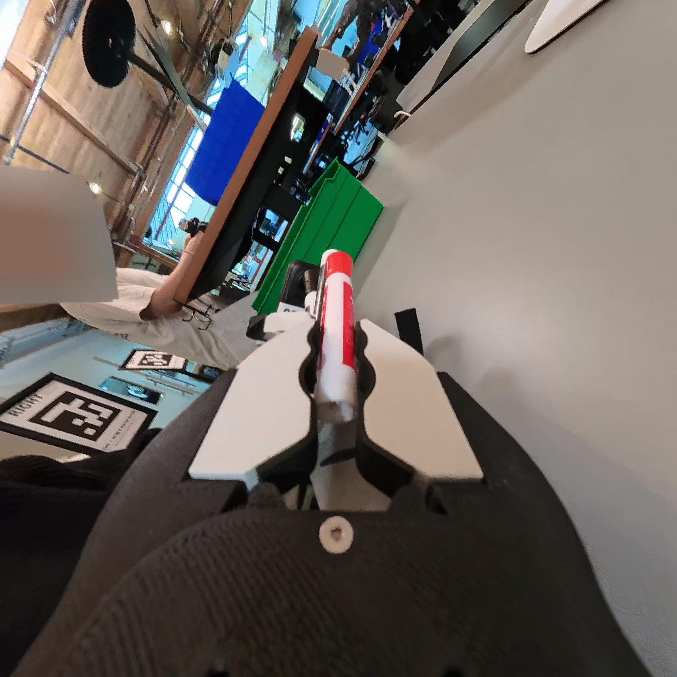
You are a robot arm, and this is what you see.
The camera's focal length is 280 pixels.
Question: From this vantage point, how far off is the white board at column 556, row 22?
Answer: 25.5 centimetres

Question: Quick one: the red-capped marker at column 337, row 315 or the grey table at column 531, row 293, which is farther out from the camera?
Answer: the grey table

Question: What's the camera depth reading for pixel column 59, row 20?
Answer: 256.9 centimetres

Question: Is pixel column 323, row 464 more in the foreground than pixel column 95, row 477? True or false?
Answer: true

